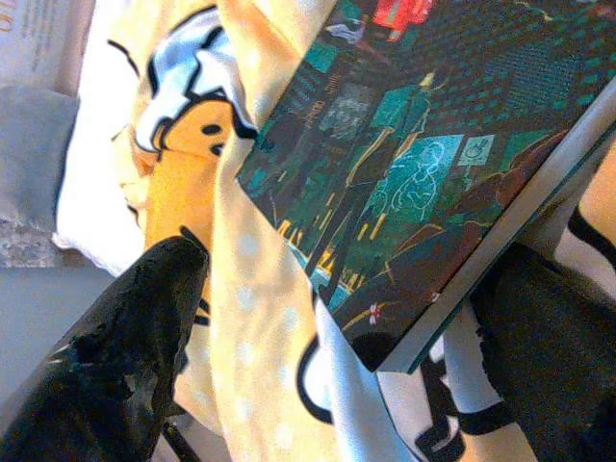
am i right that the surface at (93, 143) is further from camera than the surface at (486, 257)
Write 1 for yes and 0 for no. 1
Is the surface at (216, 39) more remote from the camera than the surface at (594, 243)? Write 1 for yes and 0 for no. 1
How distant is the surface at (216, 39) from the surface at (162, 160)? Close to 3.3 inches.
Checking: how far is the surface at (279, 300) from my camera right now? Estimated at 7.4 inches.
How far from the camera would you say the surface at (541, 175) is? I'd say 3.0 inches.
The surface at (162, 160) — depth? That's 10.2 inches.
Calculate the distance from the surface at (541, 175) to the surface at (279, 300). ~5.4 inches
